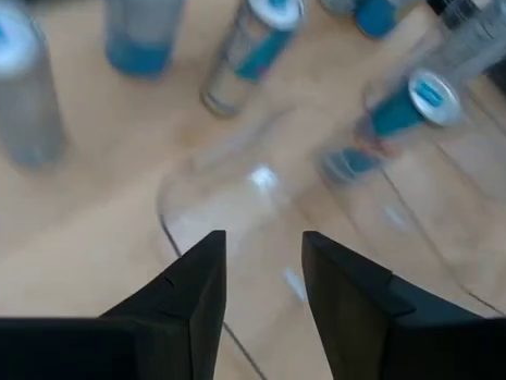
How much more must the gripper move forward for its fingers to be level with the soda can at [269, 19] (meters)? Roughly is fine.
0.19 meters.
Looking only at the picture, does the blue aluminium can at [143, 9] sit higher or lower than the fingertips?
Higher.
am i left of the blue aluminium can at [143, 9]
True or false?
False.
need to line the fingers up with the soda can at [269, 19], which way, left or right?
Right.
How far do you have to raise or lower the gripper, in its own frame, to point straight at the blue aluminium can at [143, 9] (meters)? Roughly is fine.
Up by 0.09 meters.
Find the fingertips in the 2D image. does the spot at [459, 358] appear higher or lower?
Lower.
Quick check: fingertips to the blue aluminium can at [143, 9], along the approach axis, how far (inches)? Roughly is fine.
8 inches.
